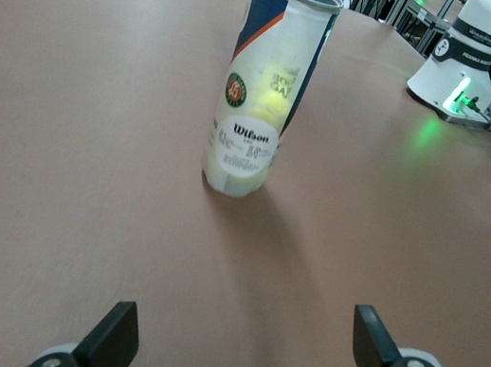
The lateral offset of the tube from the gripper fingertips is 0.004m to the right.
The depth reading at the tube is 0.313m.
